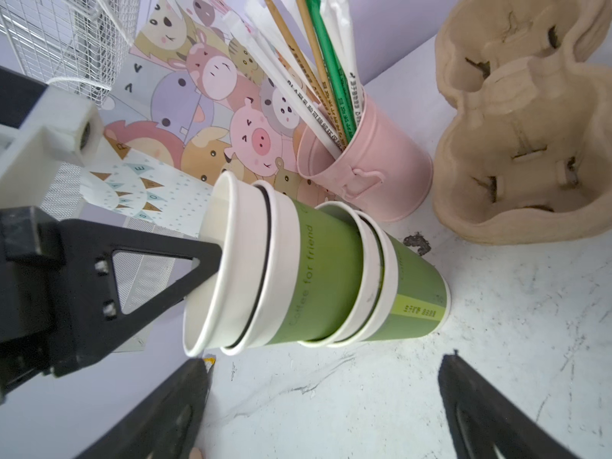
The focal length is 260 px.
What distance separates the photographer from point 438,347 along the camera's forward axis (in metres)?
0.21

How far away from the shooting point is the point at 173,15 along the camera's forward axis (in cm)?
20.9

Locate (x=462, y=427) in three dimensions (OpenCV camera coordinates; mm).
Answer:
(50, 59, 81)

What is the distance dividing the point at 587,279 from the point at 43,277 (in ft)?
0.98

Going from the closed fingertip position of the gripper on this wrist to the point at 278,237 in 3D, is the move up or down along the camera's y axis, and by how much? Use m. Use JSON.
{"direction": "up", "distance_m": 0.045}

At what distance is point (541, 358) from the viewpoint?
0.533ft

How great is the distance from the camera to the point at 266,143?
249 millimetres

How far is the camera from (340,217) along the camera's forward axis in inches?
6.33

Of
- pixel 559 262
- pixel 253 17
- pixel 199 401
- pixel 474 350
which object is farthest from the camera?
pixel 253 17

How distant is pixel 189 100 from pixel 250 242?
0.503ft

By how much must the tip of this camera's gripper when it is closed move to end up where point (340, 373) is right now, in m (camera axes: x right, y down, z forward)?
(0.034, 0.101, 0.192)

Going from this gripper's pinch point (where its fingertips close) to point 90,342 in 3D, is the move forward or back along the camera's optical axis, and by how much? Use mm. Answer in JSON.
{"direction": "forward", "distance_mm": 31}

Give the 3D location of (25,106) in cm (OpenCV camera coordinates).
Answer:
(-14.0, -5.8, 13.5)

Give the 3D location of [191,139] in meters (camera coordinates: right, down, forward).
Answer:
(-0.087, -0.065, 0.202)

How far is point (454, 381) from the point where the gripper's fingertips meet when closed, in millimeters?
46

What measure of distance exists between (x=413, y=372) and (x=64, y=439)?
63.4cm

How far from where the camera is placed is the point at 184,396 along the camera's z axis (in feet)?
0.28

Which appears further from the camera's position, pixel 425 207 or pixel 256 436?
pixel 256 436

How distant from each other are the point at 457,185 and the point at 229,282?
173 millimetres

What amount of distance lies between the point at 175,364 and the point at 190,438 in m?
0.61

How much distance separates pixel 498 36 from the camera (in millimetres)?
216

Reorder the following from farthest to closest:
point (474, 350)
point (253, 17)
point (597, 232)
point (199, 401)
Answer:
point (253, 17)
point (474, 350)
point (597, 232)
point (199, 401)

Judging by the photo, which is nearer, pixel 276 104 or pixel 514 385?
pixel 514 385

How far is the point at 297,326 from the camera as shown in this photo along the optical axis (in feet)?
0.41

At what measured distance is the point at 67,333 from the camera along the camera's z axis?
4.92 inches

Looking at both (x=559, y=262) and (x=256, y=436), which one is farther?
(x=256, y=436)

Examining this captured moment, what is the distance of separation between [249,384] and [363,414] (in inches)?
9.12
